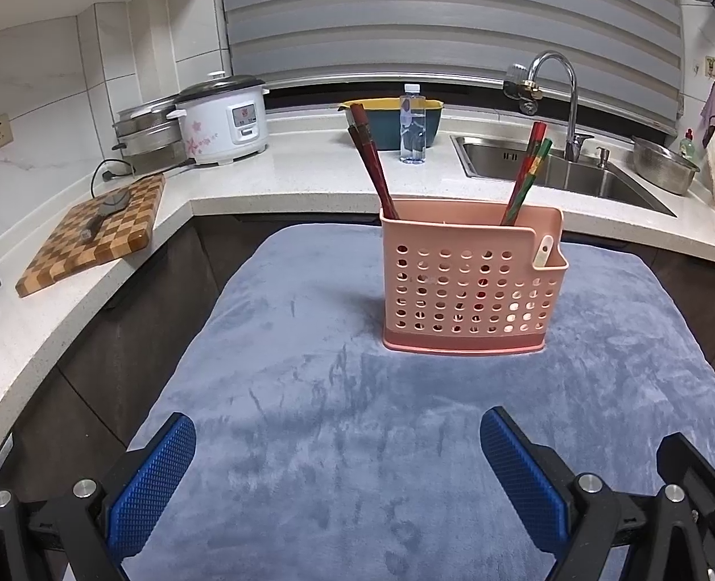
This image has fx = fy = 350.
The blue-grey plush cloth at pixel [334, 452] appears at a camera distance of 0.268 metres.
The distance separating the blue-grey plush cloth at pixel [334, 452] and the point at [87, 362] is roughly 0.420 metres.
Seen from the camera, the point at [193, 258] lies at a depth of 0.697 metres.
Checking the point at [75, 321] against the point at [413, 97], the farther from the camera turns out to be the point at [413, 97].
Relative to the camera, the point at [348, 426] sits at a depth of 0.290 metres.
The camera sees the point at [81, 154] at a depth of 0.823 metres.
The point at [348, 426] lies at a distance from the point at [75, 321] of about 0.411 metres.
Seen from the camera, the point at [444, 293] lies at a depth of 0.320 metres.
